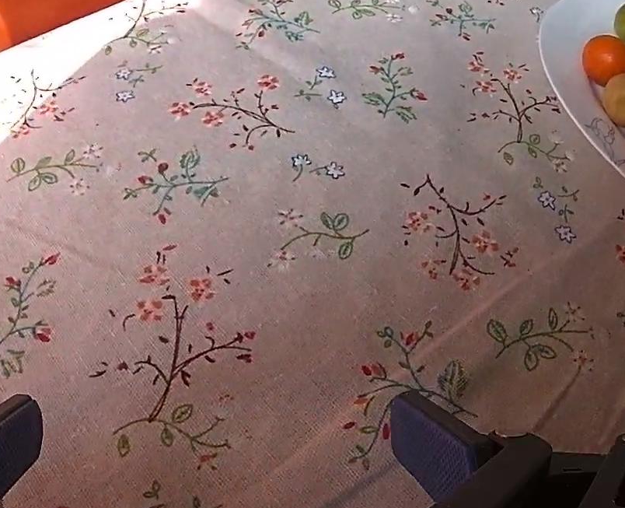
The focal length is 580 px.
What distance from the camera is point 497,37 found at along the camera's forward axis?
1.024 feet

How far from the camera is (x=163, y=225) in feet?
0.74

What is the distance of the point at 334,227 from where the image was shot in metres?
0.23

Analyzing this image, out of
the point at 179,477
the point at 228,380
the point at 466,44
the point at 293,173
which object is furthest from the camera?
the point at 466,44

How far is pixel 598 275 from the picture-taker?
0.22m

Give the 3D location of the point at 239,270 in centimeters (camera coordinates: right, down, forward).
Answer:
(-2.7, 0.6, 21.7)

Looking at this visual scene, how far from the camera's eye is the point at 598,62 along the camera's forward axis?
0.27 metres

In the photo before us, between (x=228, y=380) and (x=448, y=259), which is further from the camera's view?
(x=448, y=259)

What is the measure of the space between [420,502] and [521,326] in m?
0.08

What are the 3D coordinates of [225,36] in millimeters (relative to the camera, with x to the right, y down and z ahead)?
(-45, -120, 301)

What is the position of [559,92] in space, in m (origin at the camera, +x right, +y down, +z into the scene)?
(0.125, -0.078, 0.263)

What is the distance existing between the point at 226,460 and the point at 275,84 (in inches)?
7.10

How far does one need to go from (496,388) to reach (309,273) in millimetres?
81

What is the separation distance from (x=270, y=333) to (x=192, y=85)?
14.2 centimetres

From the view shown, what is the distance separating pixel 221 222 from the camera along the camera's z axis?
22.9 cm

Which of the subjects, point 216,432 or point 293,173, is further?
point 293,173

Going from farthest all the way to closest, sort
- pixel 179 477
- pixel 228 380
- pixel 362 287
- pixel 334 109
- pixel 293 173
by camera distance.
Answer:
pixel 334 109
pixel 293 173
pixel 362 287
pixel 228 380
pixel 179 477

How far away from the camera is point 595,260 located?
0.748 ft

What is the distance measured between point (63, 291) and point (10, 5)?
7.85 inches

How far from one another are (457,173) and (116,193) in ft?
0.49

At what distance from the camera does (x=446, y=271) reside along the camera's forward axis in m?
0.22

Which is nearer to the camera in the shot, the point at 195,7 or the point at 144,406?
the point at 144,406

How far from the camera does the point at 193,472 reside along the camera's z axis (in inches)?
6.72
